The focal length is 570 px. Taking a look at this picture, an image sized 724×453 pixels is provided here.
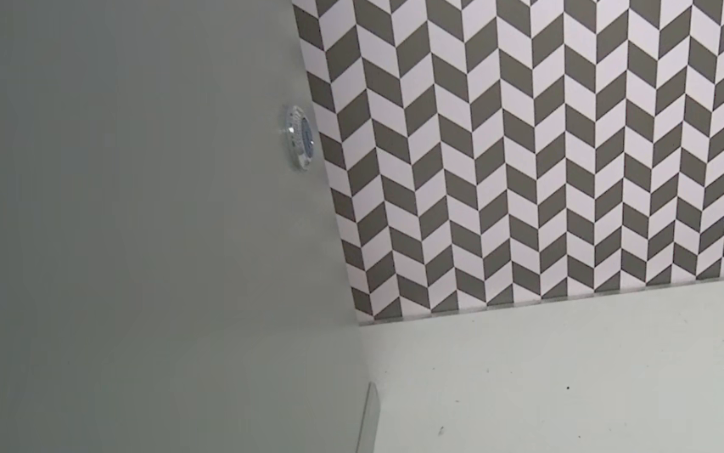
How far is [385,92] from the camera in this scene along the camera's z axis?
461 mm

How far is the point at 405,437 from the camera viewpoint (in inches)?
13.74

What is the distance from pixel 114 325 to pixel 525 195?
0.387m

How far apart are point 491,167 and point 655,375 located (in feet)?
0.668

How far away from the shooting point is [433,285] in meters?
0.505

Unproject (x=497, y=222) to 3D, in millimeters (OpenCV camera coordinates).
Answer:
(118, -3, 479)

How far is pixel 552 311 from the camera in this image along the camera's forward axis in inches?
18.10

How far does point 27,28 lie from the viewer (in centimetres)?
12.6

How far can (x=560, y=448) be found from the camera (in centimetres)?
31.0

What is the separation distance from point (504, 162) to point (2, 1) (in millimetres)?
385

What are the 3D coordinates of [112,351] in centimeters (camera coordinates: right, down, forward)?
(-4.8, 2.5, 13.2)

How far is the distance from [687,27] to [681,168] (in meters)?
0.105

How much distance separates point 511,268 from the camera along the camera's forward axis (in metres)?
0.490

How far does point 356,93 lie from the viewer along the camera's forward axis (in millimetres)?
465

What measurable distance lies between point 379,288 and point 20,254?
1.337 feet

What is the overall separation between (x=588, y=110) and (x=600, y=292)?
0.156 metres

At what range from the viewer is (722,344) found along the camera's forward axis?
372 mm

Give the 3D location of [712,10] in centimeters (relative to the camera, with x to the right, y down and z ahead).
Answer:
(26.8, -15.9, 40.4)
